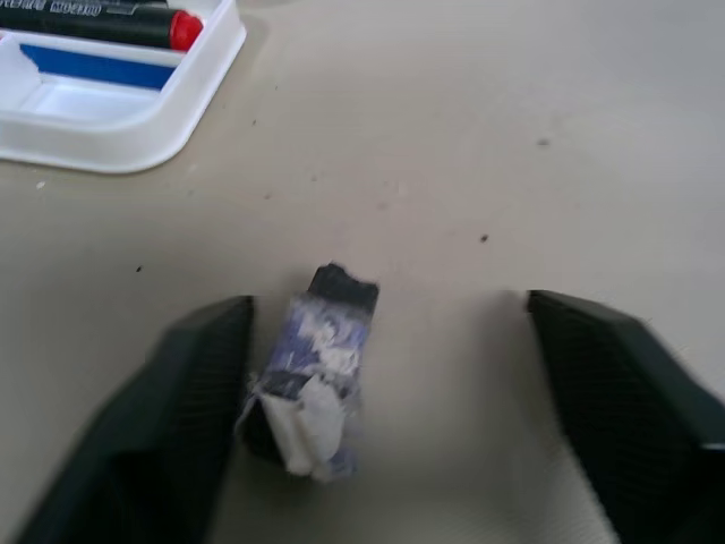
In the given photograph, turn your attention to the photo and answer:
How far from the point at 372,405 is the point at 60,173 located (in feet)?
0.386

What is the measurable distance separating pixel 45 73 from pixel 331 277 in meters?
0.138

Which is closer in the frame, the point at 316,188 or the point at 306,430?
the point at 306,430

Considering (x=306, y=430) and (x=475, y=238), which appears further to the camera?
(x=475, y=238)

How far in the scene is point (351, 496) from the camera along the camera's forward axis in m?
0.083

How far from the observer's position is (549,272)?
0.365 ft

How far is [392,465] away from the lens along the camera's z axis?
3.41 inches

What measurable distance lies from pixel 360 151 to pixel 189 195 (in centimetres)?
5.2

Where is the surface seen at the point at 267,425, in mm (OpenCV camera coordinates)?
(-16, 27, 77)

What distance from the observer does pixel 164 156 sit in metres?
0.136

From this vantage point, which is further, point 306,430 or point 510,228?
point 510,228

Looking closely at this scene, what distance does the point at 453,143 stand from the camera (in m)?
0.135

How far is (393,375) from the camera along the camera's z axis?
98 mm

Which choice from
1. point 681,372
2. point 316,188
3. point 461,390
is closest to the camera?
point 681,372

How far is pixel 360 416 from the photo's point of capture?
9.1 cm

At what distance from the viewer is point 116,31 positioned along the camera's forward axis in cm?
14.6

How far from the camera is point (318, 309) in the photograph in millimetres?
92

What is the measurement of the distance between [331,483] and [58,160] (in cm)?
12.4

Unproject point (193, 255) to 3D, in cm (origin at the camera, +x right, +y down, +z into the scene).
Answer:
(-4.3, -0.4, 11.6)

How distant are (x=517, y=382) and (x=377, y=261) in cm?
4.4

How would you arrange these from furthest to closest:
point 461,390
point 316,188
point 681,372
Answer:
1. point 316,188
2. point 461,390
3. point 681,372

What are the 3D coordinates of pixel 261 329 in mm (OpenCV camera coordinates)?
(-23, 13, 105)
